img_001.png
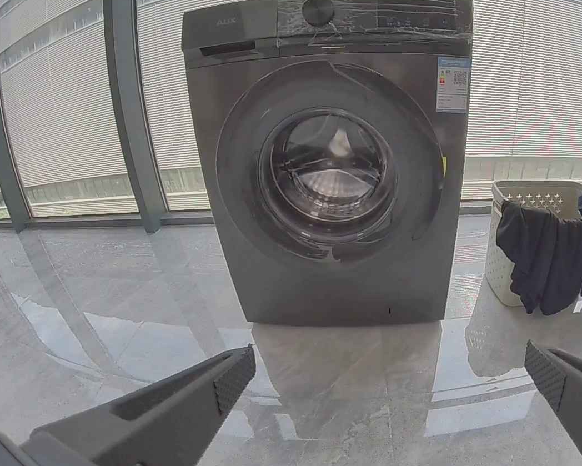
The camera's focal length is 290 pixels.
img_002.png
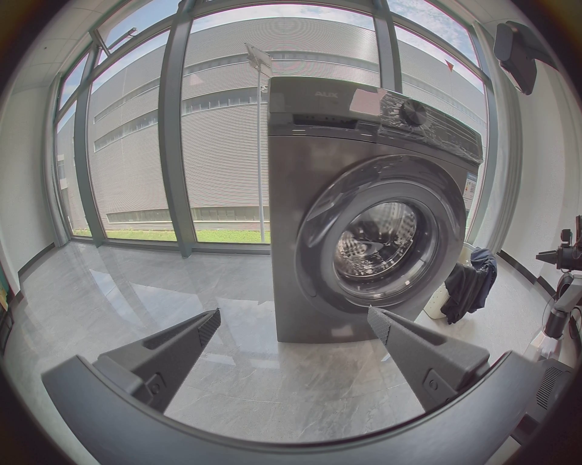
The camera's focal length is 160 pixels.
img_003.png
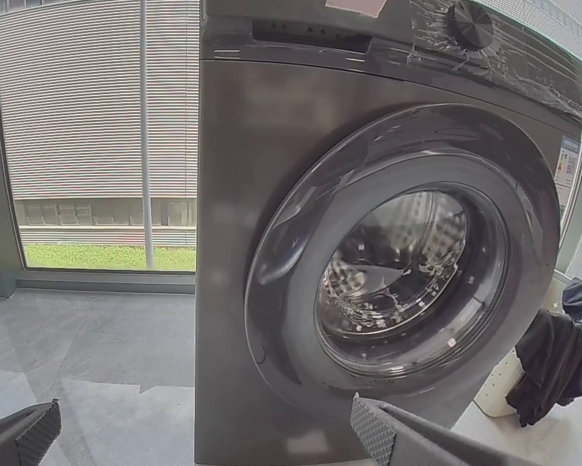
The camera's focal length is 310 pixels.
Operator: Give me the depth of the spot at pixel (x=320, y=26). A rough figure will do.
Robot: 28 cm
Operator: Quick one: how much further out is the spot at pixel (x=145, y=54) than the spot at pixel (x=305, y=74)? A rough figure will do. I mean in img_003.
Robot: 55 cm
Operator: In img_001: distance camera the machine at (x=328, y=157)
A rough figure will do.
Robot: 60 cm
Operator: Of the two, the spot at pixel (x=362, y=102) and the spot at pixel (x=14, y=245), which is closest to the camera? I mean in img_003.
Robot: the spot at pixel (x=362, y=102)
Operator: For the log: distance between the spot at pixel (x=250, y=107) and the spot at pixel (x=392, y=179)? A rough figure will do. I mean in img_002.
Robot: 100 cm
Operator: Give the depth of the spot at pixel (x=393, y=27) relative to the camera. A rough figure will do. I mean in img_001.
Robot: 42 cm
